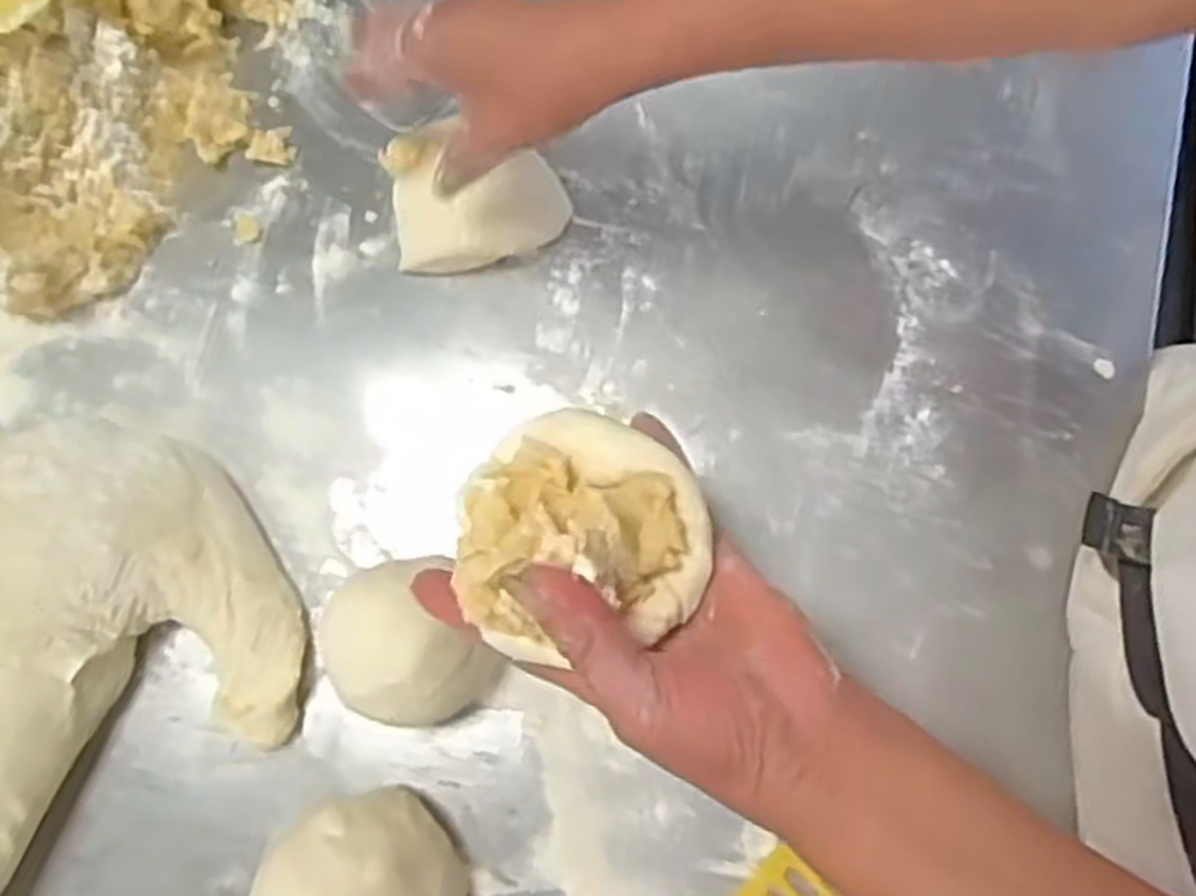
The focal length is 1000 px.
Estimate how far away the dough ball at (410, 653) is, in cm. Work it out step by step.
Edges: (357, 572), (447, 723)
Actual span ≈ 8.3 cm
Apparent span = √((447 − 357)² + (723 − 572)²) = 176 px
Distance from the camera = focal length × actual span ÷ apparent span = 1000 × 8.3 ÷ 176 = 47.2 cm
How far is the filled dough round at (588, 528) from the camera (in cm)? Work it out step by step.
Edges: (457, 538), (713, 538)
Actual span ≈ 9.6 cm
Apparent span = 713 − 457 = 256 px
Distance from the camera = focal length × actual span ÷ apparent span = 1000 × 9.6 ÷ 256 = 37.5 cm
